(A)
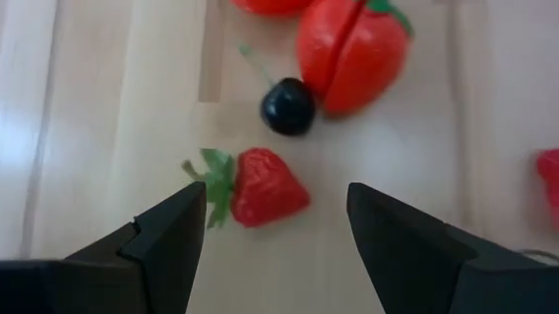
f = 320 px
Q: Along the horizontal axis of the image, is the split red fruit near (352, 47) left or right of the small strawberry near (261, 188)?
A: right
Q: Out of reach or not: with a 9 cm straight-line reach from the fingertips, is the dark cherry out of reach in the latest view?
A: no
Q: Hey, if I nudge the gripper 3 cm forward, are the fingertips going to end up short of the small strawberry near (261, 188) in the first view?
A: no
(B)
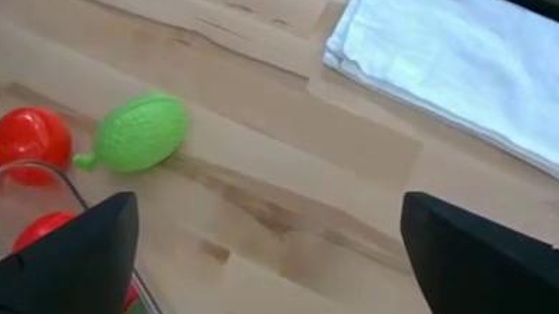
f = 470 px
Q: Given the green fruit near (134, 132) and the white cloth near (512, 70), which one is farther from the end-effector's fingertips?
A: white cloth
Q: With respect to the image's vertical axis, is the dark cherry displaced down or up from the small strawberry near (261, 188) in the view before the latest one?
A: up
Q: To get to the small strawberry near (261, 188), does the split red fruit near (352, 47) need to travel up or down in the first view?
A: down
